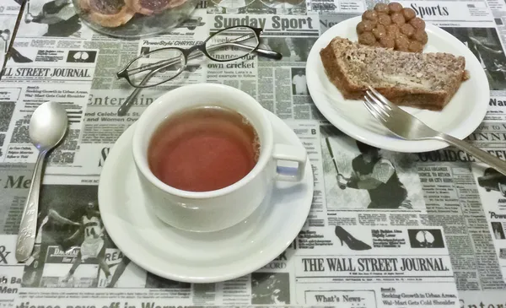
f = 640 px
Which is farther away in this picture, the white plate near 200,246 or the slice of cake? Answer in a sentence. The slice of cake is more distant.
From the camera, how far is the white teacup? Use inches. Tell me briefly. Estimated at 15.5 inches.
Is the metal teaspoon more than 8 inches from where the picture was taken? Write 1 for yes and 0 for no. 1
